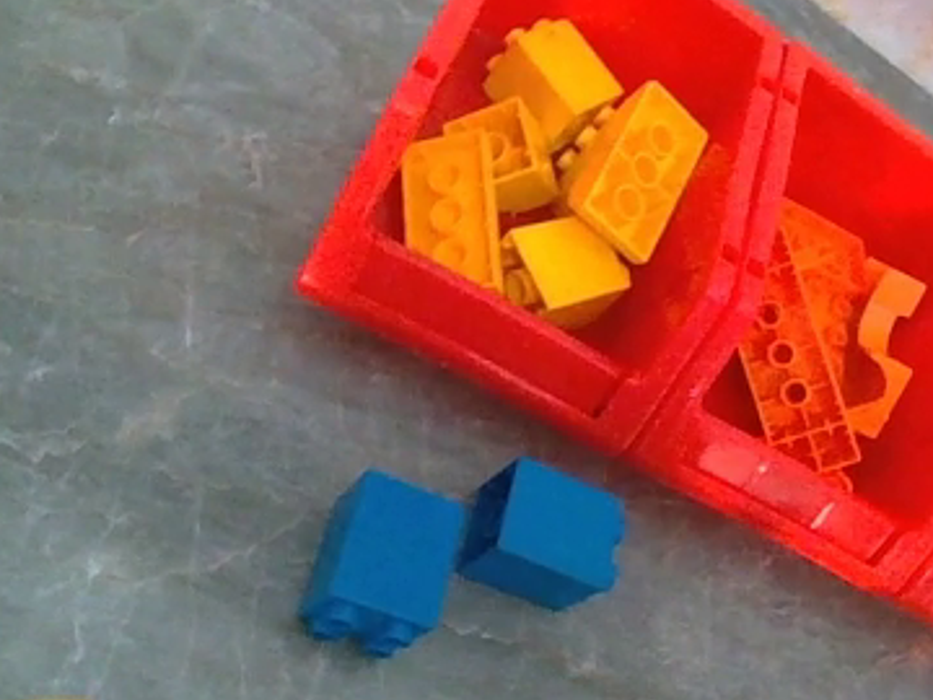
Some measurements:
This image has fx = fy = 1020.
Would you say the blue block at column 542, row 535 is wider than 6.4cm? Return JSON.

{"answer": false}

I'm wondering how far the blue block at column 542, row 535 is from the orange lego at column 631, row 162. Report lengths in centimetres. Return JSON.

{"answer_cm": 13.9}

